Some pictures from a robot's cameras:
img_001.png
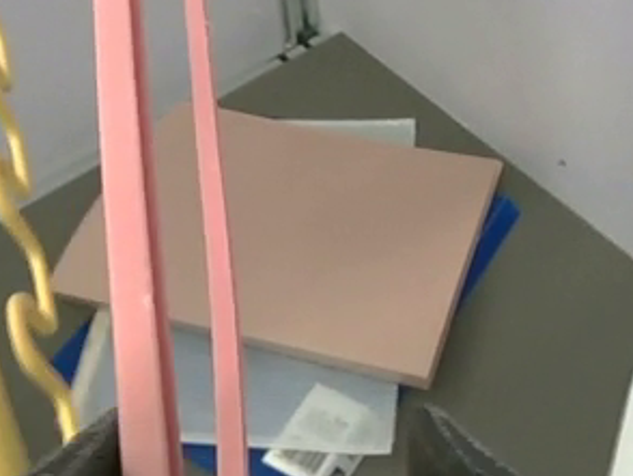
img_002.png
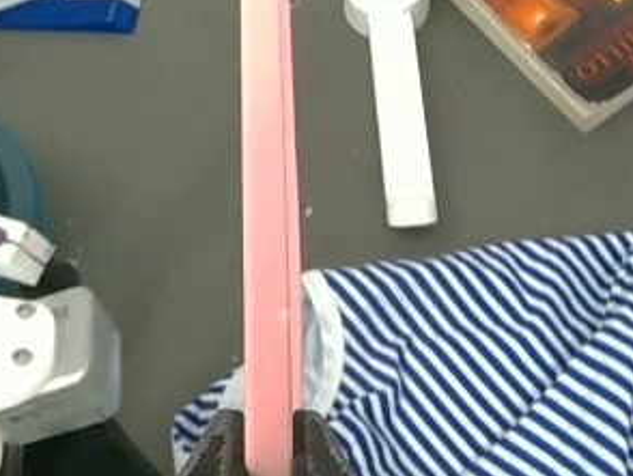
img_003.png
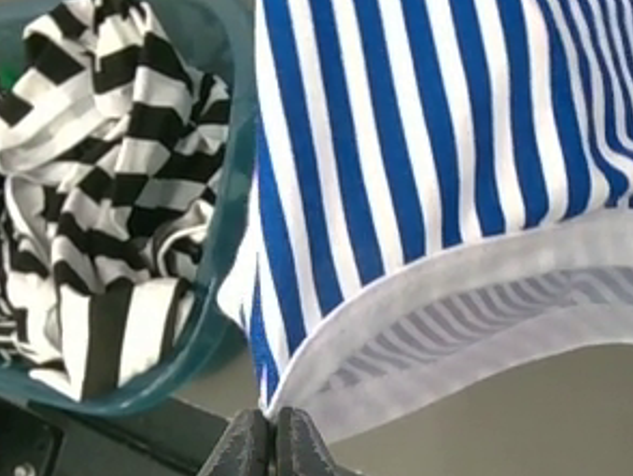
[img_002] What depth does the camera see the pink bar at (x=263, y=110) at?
13.6 centimeters
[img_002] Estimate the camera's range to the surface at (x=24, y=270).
27.1 centimeters
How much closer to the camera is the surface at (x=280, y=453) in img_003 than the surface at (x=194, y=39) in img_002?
49.5 centimeters
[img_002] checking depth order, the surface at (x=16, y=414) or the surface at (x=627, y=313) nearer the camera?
the surface at (x=16, y=414)
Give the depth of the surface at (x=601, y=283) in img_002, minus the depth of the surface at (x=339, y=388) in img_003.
31.9 centimeters
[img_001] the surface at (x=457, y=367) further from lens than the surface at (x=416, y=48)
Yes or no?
no
